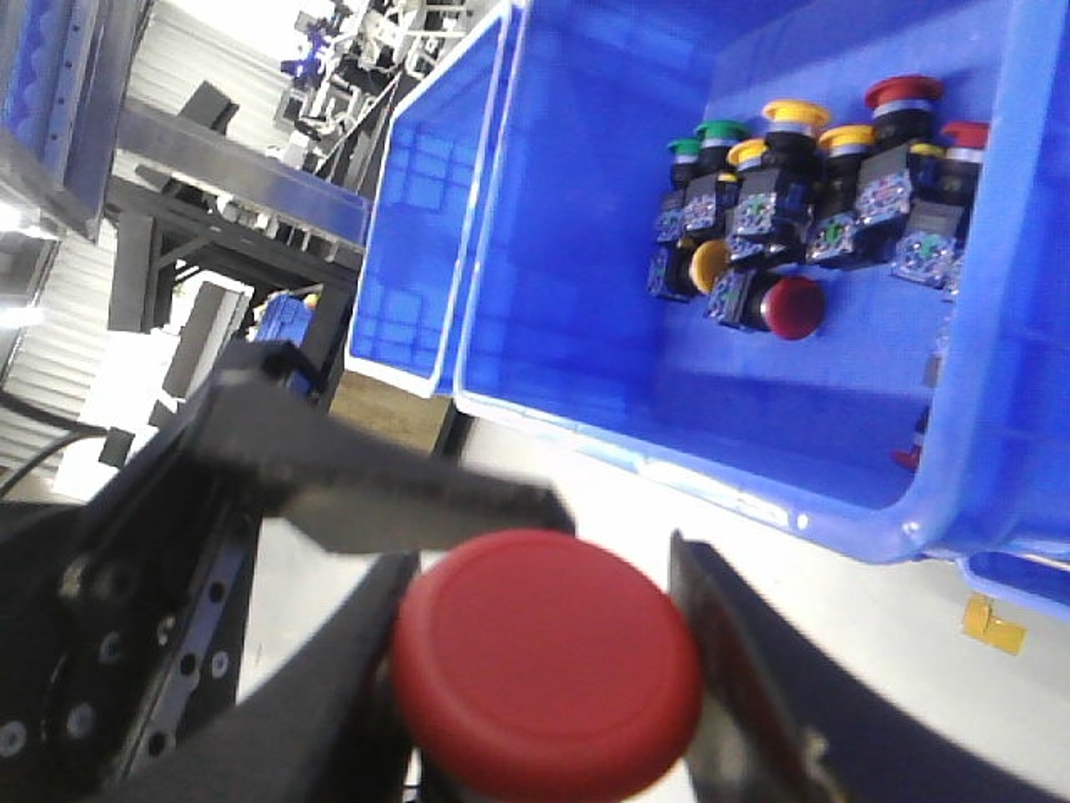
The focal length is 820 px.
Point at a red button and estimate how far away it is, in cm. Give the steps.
Location: (544, 668)
Opposite edges: (392, 666), (699, 666)
Size in the image = 699 − 392 = 307 px
Actual size ≈ 3.5 cm
Distance = focal length × actual size ÷ size in the image = 820 × 3.5 ÷ 307 = 9.3 cm
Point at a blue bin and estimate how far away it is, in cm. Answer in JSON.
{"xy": [447, 124], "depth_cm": 93.6}
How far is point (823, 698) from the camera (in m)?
0.076
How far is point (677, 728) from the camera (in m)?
0.090
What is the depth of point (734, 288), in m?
0.522
